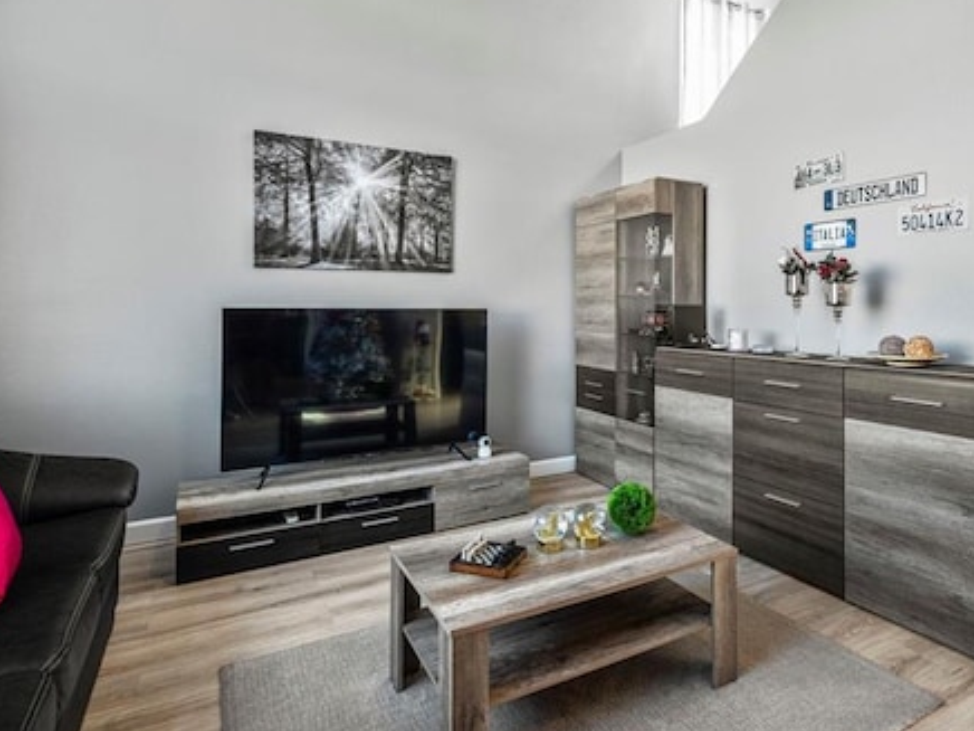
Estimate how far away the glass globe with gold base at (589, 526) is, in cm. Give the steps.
Endpoints: (588, 503), (588, 549)
Real size ≈ 15.5 cm
Size in pixels = 549 − 503 = 46 px
Focal length ≈ 610 px
Depth = focal length × real size / size in pixels = 610 × 15.5 / 46 = 205.5 cm
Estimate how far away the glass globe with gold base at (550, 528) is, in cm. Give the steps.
Endpoints: (552, 509), (552, 552)
Real size ≈ 14.4 cm
Size in pixels = 552 − 509 = 43 px
Depth = focal length × real size / size in pixels = 610 × 14.4 / 43 = 204.3 cm
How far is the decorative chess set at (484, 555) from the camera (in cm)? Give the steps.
Endpoints: (455, 553), (524, 561)
Real size ≈ 20.6 cm
Size in pixels = √((524 − 455)² + (561 − 553)²) = 69 px
Depth = focal length × real size / size in pixels = 610 × 20.6 / 69 = 182.1 cm
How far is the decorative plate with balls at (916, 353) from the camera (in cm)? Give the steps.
Endpoints: (879, 357), (946, 355)
Real size ≈ 27.4 cm
Size in pixels = √((946 − 879)² + (357 − 355)²) = 67 px
Depth = focal length × real size / size in pixels = 610 × 27.4 / 67 = 249.5 cm
